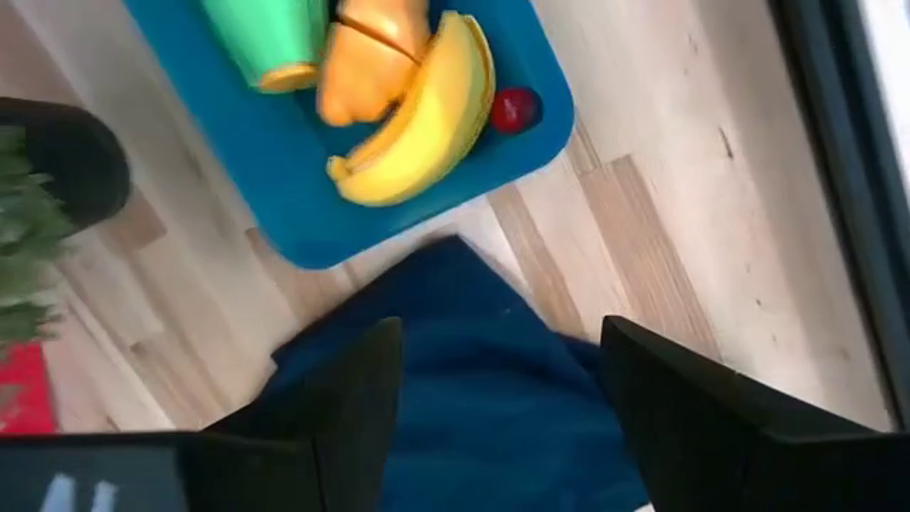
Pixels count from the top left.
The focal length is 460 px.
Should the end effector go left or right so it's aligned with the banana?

For the banana, it's left.

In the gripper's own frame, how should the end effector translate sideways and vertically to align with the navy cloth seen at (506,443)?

Move 1.4 centimetres right and 13.8 centimetres down.

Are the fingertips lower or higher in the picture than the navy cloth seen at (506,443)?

In the picture, the fingertips appear higher than the navy cloth seen at (506,443).

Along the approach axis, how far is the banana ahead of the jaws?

Roughly 10.1 centimetres ahead of the tips.

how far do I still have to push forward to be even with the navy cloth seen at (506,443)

11.6 centimetres.

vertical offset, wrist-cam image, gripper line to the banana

Approximately 3.3 centimetres up.

